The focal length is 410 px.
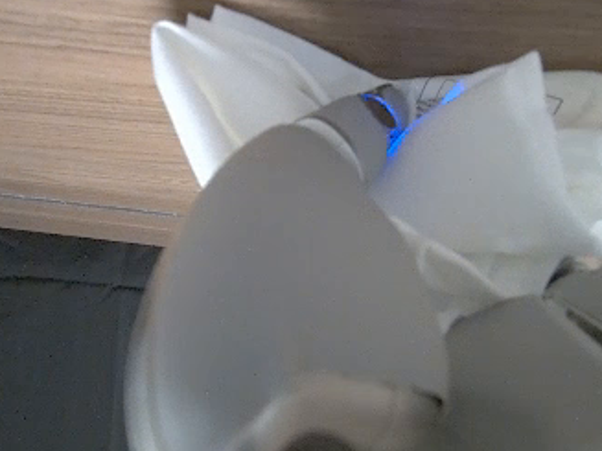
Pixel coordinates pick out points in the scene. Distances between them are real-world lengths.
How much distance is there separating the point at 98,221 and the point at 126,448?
473 millimetres

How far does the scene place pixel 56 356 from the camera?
2.513ft

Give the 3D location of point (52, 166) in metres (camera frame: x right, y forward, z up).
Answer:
(-0.186, 0.305, 0.041)

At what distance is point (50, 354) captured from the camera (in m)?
0.77

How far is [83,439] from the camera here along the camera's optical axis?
75.3 centimetres

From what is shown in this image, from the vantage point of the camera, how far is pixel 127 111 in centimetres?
21.5

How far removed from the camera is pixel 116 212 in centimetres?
41.9

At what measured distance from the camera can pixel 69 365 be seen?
76.4 cm

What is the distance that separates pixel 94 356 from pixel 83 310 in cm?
8.1

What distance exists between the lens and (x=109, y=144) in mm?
255

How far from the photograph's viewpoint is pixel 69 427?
75.6cm

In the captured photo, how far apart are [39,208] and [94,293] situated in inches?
14.61

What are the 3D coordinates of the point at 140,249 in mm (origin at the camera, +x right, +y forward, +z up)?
(-301, 768, -41)

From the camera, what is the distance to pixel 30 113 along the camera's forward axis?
228 mm

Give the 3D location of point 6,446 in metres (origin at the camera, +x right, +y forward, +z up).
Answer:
(-0.546, 0.759, -0.376)
